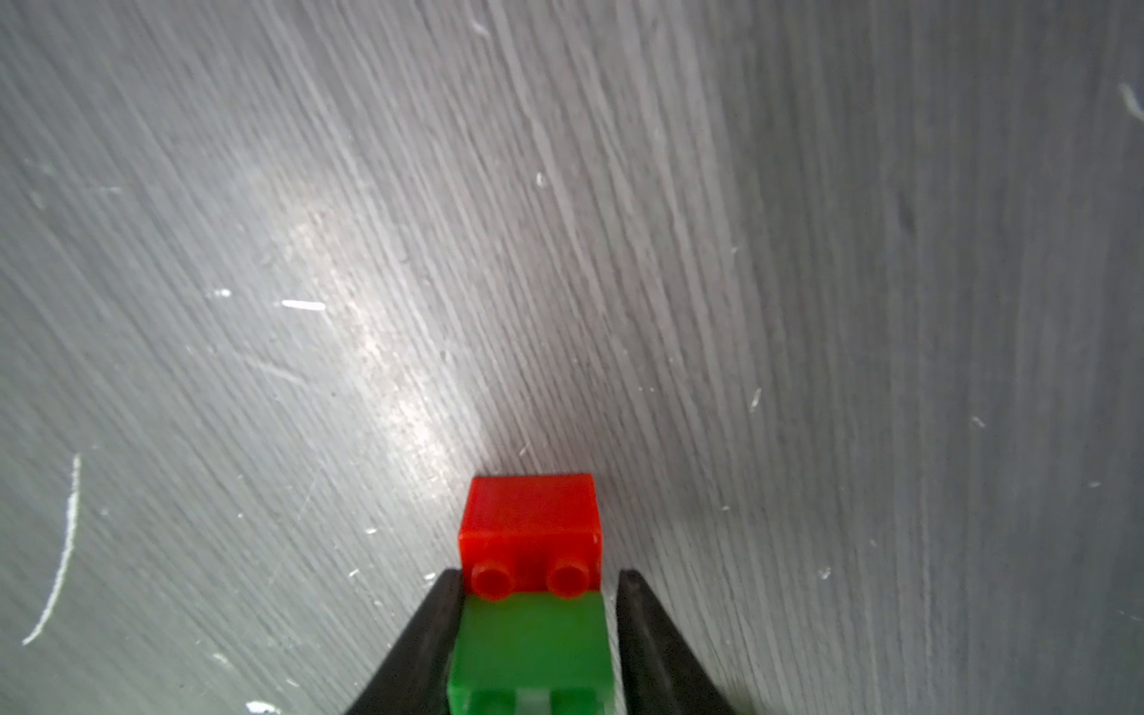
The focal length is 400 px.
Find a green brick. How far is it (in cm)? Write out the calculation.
Location: (530, 651)
Endpoints: (453, 653), (609, 653)
Size in pixels = 609 - 453 = 156 px
Physical size ≈ 3.0 cm
Distance = focal length · physical size / size in pixels = 400 · 3.0 / 156 = 7.7 cm
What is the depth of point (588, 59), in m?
0.072
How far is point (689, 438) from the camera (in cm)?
10.0
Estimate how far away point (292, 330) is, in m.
0.090
